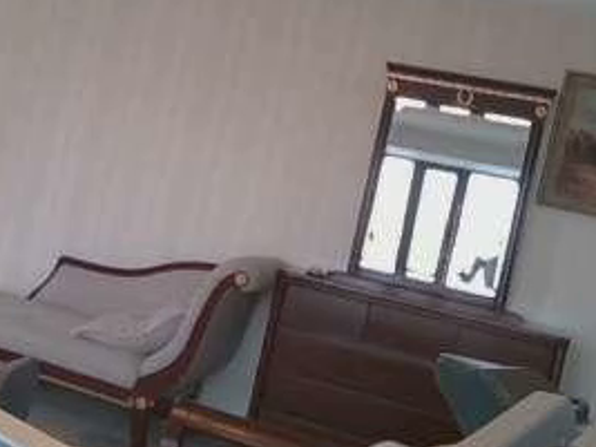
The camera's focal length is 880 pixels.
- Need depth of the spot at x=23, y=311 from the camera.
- The spot at x=23, y=311 sits about 408.6 cm away.
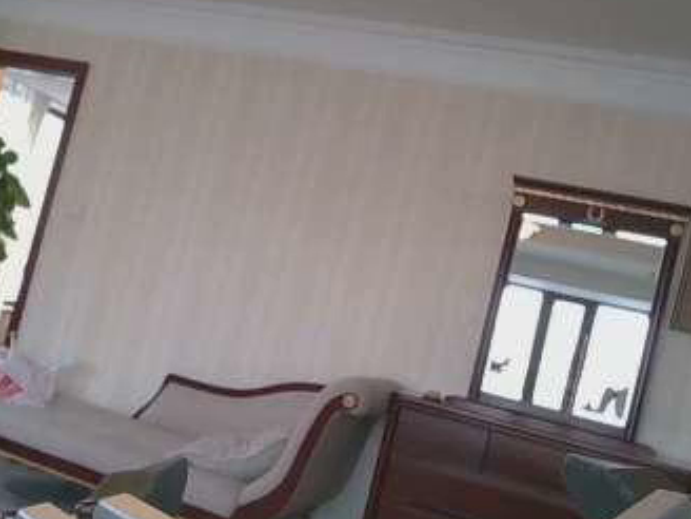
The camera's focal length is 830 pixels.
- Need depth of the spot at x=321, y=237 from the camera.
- The spot at x=321, y=237 sits about 396.1 cm away.
